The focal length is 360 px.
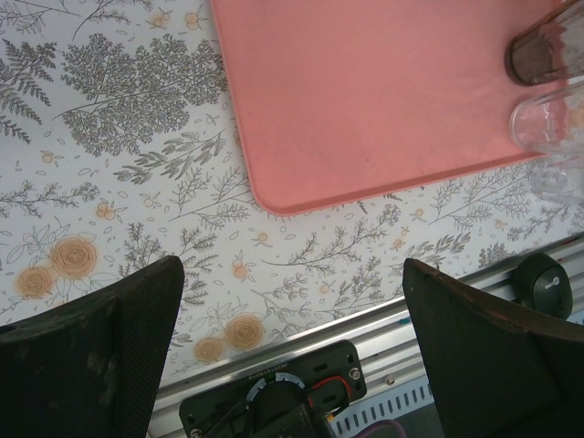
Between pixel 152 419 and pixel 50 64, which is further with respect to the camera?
pixel 152 419

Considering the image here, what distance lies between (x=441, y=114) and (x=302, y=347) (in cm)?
29.7

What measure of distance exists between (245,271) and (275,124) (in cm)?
15.1

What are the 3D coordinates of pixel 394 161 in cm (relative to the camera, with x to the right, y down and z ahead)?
(11.4, -6.2, 38.4)

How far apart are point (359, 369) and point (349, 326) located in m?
0.048

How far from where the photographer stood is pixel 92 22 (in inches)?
12.34

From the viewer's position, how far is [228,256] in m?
0.364

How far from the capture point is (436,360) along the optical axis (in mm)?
114

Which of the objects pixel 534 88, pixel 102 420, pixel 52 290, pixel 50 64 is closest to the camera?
pixel 102 420

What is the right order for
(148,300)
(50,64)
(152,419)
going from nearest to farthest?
1. (148,300)
2. (50,64)
3. (152,419)

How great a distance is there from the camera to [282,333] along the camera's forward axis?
386 millimetres

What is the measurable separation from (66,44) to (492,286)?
0.518 metres

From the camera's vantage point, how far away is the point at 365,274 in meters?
0.397

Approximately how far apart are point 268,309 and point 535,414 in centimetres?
32.4

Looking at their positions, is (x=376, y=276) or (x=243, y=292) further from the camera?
(x=376, y=276)

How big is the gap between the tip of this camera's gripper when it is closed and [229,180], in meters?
0.221

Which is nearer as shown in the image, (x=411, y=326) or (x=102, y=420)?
(x=102, y=420)

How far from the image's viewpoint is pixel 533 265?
42.0 centimetres

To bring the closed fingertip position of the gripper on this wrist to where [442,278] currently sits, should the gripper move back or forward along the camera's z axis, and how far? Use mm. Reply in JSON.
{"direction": "back", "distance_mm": 36}

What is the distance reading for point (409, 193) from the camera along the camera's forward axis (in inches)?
15.56

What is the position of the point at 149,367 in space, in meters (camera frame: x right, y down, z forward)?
(-0.045, 0.048, 0.115)

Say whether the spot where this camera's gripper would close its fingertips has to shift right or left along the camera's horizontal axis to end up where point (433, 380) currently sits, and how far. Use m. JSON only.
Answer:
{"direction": "right", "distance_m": 0.046}

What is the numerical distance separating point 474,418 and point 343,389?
0.338 metres

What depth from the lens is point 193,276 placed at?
360mm

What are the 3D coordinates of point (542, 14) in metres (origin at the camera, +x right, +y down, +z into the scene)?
(0.284, -0.230, 0.397)

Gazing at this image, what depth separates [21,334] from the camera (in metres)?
0.067

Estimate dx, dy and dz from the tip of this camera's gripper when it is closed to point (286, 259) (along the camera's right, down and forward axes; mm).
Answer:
(-4, 23, 227)
